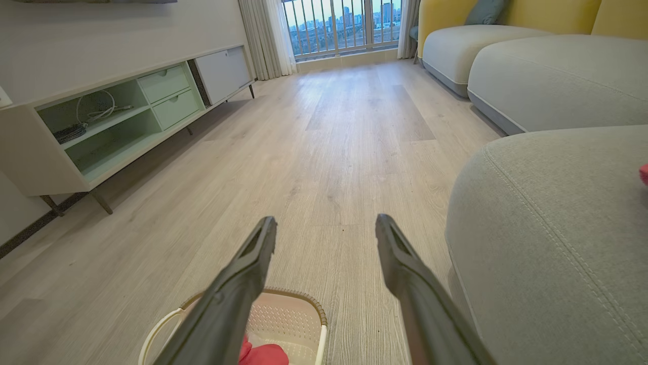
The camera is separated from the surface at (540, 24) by 164 cm.
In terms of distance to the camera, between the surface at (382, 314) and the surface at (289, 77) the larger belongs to the surface at (289, 77).
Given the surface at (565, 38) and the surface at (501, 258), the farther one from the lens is the surface at (565, 38).
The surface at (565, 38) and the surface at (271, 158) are 154 cm apart.
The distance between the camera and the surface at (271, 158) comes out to 142 cm.
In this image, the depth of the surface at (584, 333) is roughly 21 cm.
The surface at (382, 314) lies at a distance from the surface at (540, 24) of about 219 cm.
